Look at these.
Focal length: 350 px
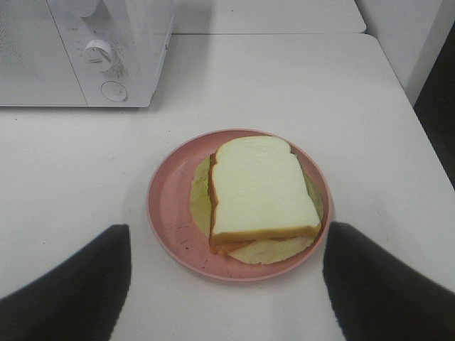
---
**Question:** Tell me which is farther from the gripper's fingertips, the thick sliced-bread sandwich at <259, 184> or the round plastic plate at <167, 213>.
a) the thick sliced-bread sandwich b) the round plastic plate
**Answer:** b

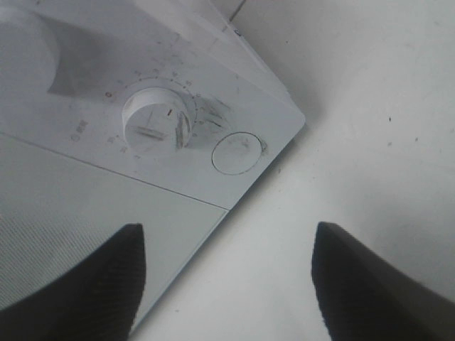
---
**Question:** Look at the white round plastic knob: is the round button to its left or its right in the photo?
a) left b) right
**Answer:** b

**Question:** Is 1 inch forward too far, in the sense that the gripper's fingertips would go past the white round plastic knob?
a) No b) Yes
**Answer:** a

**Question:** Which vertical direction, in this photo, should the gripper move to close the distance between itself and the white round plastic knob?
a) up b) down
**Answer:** a

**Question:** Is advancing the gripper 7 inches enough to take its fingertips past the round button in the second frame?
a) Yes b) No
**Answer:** a

